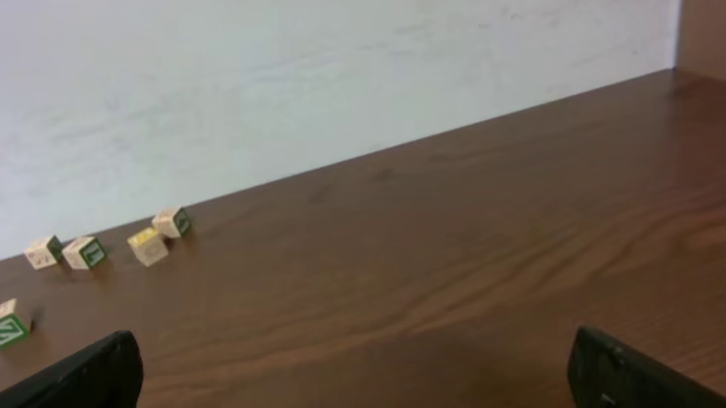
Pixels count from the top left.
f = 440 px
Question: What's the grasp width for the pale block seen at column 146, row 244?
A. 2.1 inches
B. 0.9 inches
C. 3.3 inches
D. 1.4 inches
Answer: D

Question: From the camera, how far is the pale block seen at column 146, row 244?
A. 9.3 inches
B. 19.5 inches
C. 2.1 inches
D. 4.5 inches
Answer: B

